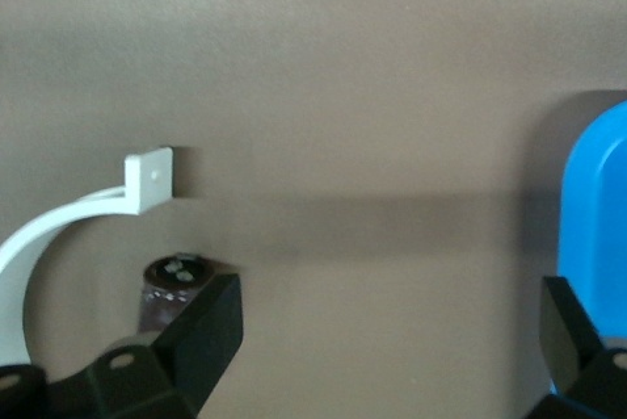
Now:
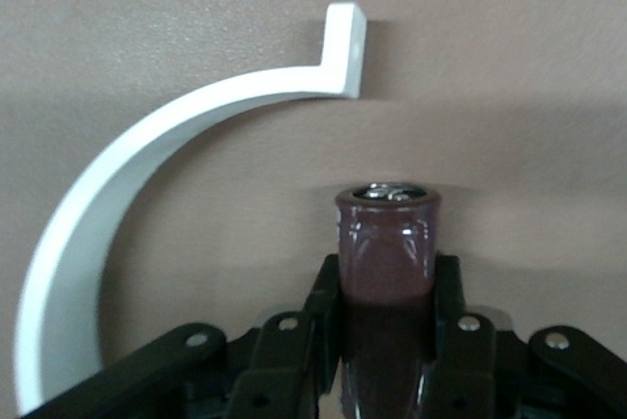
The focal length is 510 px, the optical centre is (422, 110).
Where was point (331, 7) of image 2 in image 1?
[127, 161]
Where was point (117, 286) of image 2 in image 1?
[35, 316]
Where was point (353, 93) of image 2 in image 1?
[163, 200]
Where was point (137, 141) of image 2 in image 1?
[19, 243]
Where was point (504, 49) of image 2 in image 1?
[267, 163]
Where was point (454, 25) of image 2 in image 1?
[232, 148]
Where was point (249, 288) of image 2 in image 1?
[120, 316]
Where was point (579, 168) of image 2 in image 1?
[325, 240]
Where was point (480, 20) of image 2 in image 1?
[249, 144]
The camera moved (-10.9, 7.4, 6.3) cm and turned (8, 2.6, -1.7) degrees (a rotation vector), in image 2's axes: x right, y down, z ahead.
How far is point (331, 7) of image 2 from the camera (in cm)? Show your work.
Same point in image 1: (127, 161)
Lens distortion: small
With the camera's turn undone = (127, 161) rotated by (-8, -2.6, 1.7) degrees = (85, 227)
Shift in x = 85 − 331 = -246 px
Pixels from centre = 85 − 422 = -337 px
Depth = (focal length × move right − pixels from centre × move ahead) / shift = (510 × (-10.9) − (-337) × 6.3) / (-246) = (-5559 − (-2123.1)) / (-246) = -3435.9 / (-246) = 14.0 cm
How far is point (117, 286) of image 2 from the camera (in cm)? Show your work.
Same point in image 1: (35, 316)
Lens distortion: small
With the camera's turn undone = (35, 316) rotated by (-8, -2.6, 1.7) degrees = (-40, 401)
Shift in x = -40 − 117 = -157 px
Pixels from centre = -40 − 422 = -462 px
Depth = (focal length × move right − pixels from centre × move ahead) / shift = (510 × (-10.9) − (-462) × 6.3) / (-157) = (-5559 − (-2910.6)) / (-157) = -2648.4 / (-157) = 16.9 cm
